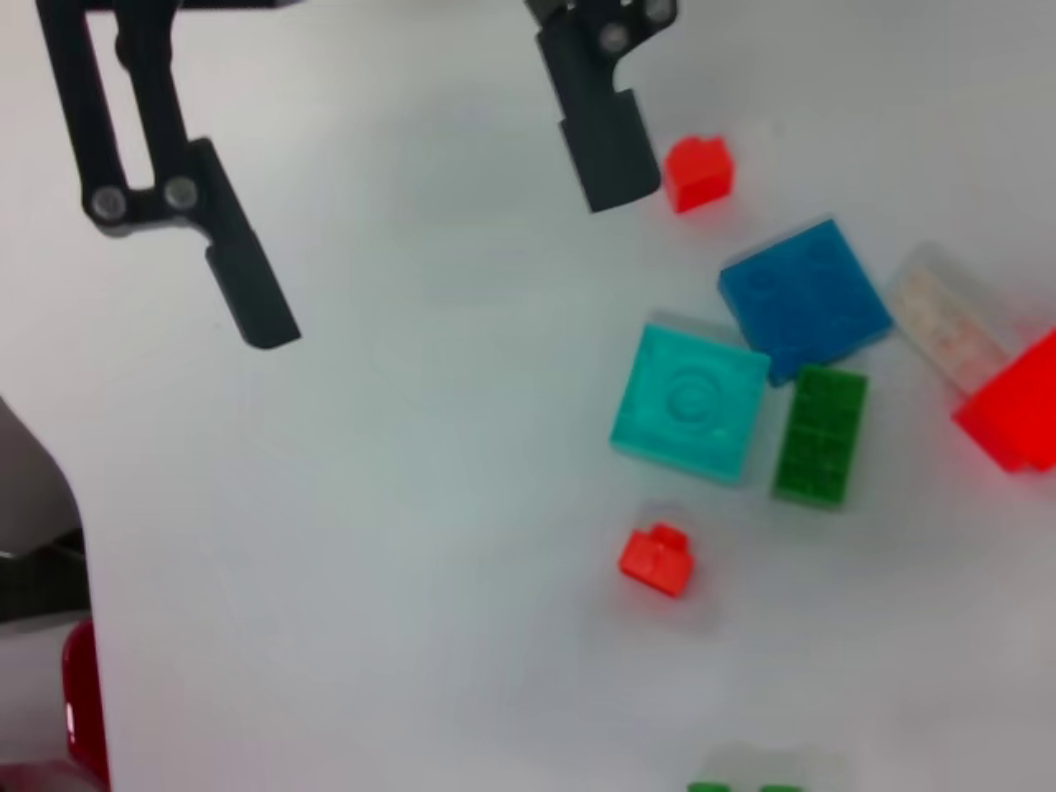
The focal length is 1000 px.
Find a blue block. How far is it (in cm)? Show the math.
Position in the image: (804, 304)
Edges: (745, 334), (861, 272)
Apparent span = sqrt((861 - 745)**2 + (334 - 272)**2) = 132 px
Physical span ~ 3.2 cm
Depth = focal length * physical span / apparent span = 1000 * 3.2 / 132 = 24.2 cm
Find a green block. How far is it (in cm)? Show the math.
Position in the image: (830, 396)
Edges: (807, 501), (835, 369)
Apparent span = sqrt((835 - 807)**2 + (501 - 369)**2) = 135 px
Physical span ~ 3.2 cm
Depth = focal length * physical span / apparent span = 1000 * 3.2 / 135 = 23.7 cm
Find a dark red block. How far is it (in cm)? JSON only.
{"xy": [1010, 416], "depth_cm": 22.8}
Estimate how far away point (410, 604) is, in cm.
24.5
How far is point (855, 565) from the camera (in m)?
0.236
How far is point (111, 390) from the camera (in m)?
0.271
